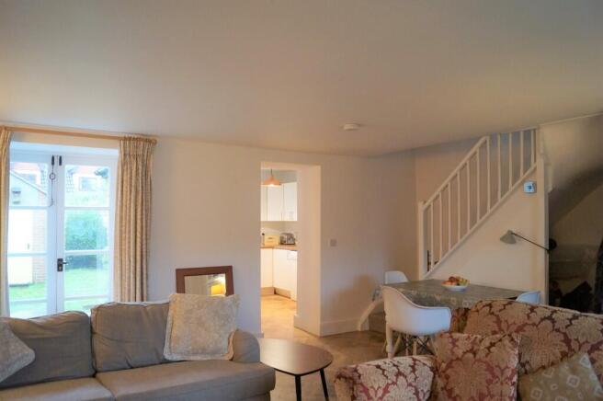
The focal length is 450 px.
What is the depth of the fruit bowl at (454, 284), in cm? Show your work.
Opposite edges: (442, 282), (468, 285)
Real size ≈ 25.4 cm
Size in pixels = √((468 − 442)² + (285 − 282)²) = 26 px
Depth = focal length × real size / size in pixels = 450 × 25.4 / 26 = 439.6 cm
